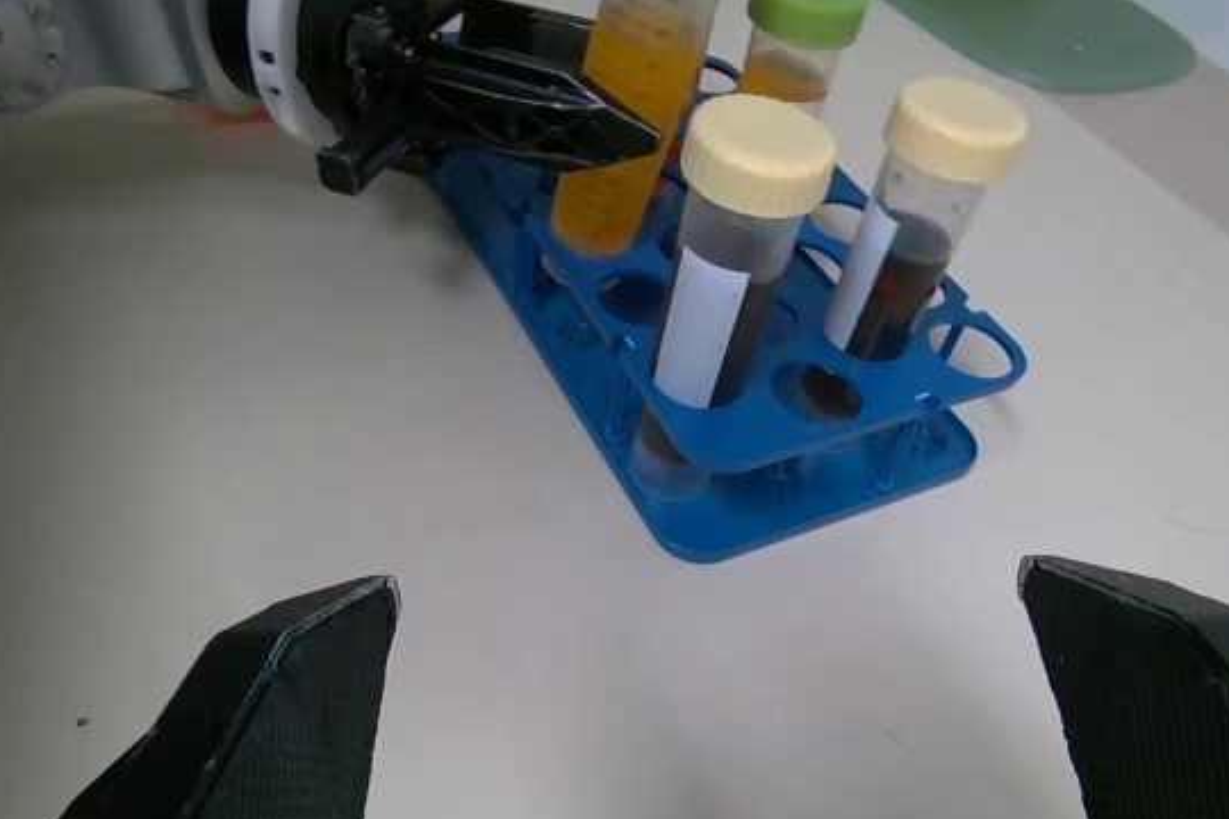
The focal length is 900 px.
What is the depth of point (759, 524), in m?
0.282
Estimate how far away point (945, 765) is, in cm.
24.4
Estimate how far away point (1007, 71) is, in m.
0.533
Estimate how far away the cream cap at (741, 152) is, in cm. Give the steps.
Physical size ≈ 3.4 cm
Opposite edges: (685, 138), (831, 175)
Size in pixels = √((831 − 685)² + (175 − 138)²) = 151 px
Depth = focal length × physical size ÷ size in pixels = 900 × 3.4 ÷ 151 = 20.3 cm
